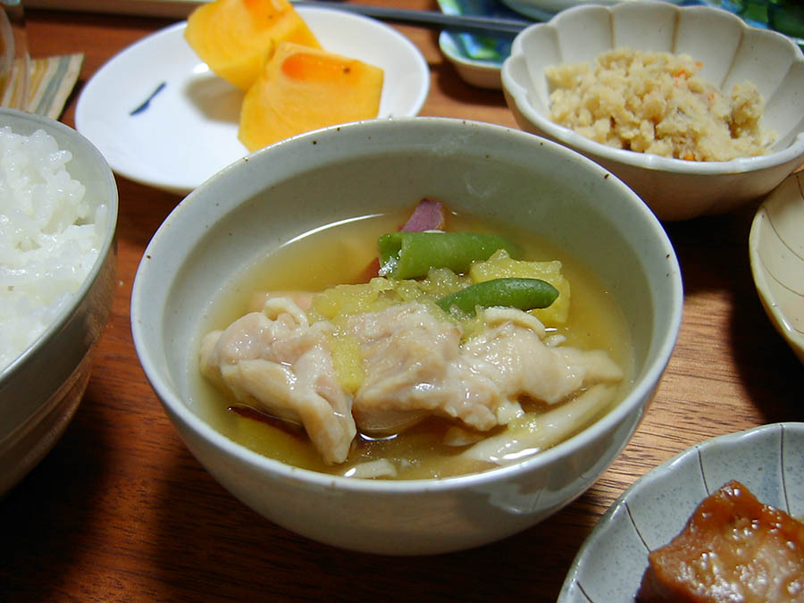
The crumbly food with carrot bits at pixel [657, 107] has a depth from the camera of 29.0 centimetres.
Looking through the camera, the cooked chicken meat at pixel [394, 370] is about 21.8 centimetres away.
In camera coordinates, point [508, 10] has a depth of 40.0 centimetres.
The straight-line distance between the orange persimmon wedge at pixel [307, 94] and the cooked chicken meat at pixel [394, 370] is 14.2 centimetres.
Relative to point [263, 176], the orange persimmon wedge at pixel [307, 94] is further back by 8.4 centimetres.
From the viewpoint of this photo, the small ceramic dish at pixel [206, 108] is 35.8 centimetres away.
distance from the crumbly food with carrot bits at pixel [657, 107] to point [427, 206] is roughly 8.0 centimetres
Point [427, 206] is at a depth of 26.4 centimetres.
